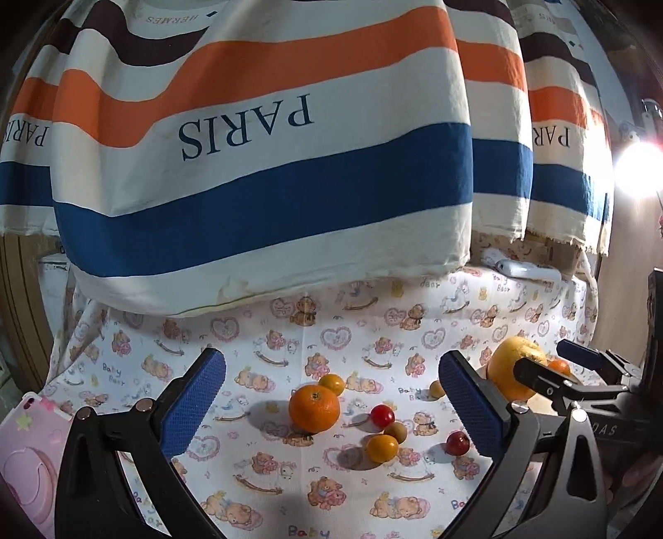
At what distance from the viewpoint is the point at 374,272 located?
0.673ft

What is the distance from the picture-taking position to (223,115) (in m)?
0.179

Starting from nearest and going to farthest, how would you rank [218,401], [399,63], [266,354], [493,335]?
1. [399,63]
2. [218,401]
3. [266,354]
4. [493,335]

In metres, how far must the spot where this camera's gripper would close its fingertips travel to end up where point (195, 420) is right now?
0.078

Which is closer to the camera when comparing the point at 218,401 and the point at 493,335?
the point at 218,401

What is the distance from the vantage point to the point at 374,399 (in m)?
0.273

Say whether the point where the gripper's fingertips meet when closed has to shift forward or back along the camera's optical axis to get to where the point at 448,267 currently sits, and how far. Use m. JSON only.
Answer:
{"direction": "forward", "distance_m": 0.043}

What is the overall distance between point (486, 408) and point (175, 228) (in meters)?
0.243

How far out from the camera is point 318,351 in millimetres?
298

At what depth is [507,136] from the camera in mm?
200

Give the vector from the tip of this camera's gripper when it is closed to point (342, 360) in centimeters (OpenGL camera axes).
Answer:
(1.5, -6.9, -17.3)

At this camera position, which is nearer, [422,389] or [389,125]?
[389,125]

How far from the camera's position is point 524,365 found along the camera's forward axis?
132 mm

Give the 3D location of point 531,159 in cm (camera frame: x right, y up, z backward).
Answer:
(24.3, 14.1, -21.0)

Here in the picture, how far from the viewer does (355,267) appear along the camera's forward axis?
21.0 centimetres

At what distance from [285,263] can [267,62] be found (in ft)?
0.636

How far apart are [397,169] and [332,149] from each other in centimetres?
5.7

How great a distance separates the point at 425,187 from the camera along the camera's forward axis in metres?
0.170

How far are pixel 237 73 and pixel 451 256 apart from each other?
0.242 meters

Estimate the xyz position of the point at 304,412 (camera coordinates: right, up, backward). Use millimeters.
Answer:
(-24, -123, -207)

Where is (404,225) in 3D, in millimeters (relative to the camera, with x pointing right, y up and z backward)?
(56, 39, -184)

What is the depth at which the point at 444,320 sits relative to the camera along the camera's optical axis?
0.308m

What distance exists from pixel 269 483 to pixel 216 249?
204 mm

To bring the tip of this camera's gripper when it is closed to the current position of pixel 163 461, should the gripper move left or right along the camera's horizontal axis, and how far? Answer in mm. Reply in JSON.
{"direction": "left", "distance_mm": 42}

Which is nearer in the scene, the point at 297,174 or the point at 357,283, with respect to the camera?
the point at 297,174

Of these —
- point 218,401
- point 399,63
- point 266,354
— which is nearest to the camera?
point 399,63

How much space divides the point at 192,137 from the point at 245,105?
0.184 feet
